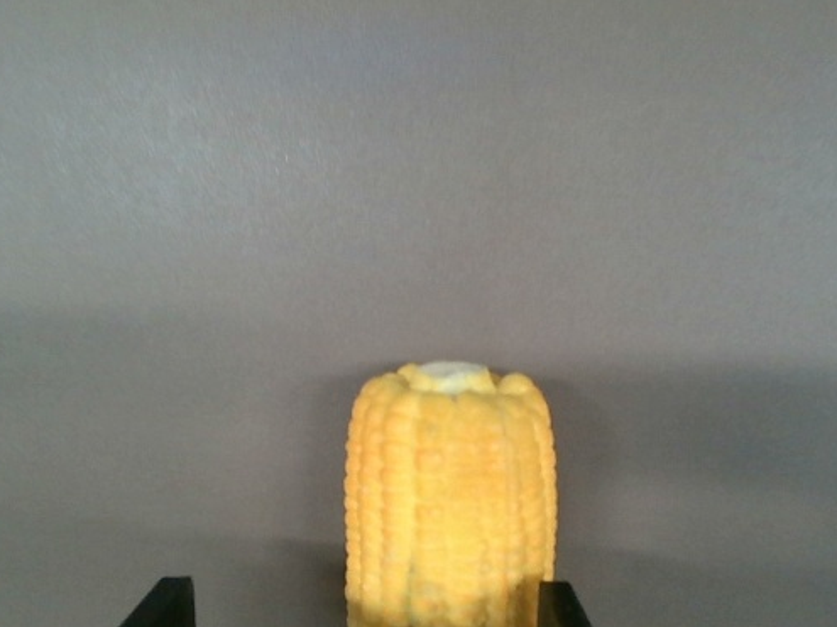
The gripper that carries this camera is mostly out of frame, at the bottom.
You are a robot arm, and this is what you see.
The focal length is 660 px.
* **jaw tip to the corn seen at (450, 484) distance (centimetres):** 4.5
